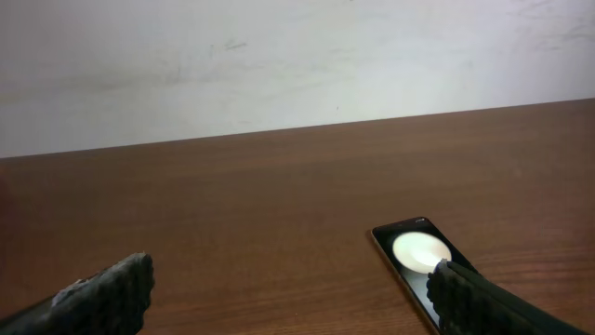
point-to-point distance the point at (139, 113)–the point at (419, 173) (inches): 20.4
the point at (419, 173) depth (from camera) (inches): 17.5
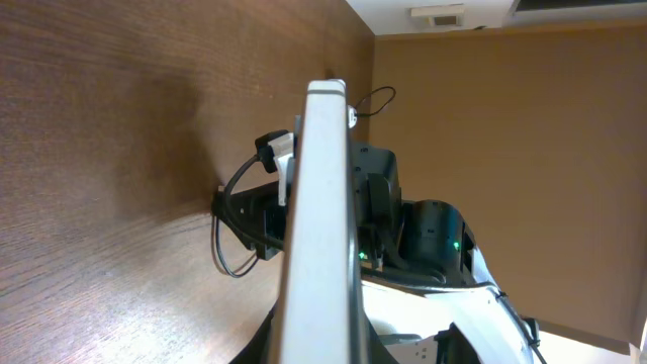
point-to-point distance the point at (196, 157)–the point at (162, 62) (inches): 4.2
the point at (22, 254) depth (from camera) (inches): 8.9
